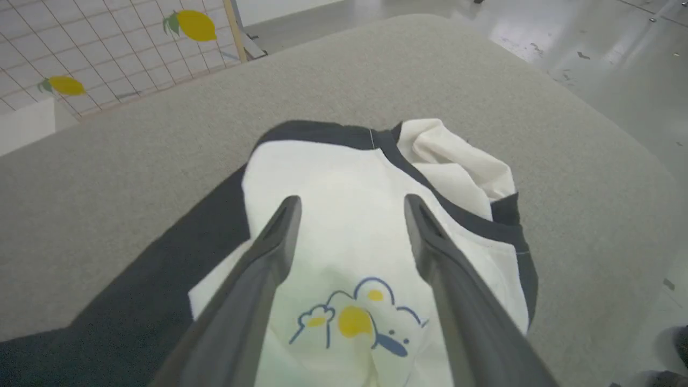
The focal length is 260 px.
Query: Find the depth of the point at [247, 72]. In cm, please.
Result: 30.6
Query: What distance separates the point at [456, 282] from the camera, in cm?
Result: 7.1
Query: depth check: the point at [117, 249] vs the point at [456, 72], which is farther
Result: point at [456, 72]
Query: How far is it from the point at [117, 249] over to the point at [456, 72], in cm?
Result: 42.3
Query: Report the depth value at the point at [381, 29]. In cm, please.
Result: 40.8
